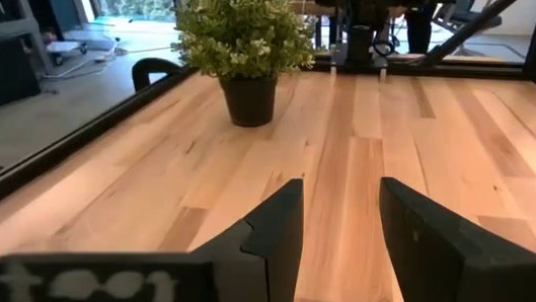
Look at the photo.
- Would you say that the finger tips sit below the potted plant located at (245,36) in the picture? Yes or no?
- Yes.
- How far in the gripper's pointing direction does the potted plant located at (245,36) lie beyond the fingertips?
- That'd be 32.3 cm.
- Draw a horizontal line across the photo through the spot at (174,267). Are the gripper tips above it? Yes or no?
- Yes.
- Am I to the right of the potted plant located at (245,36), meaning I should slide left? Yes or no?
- Yes.
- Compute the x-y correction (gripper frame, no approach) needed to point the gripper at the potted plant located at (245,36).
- Go 9.6 cm left and 3.2 cm up.
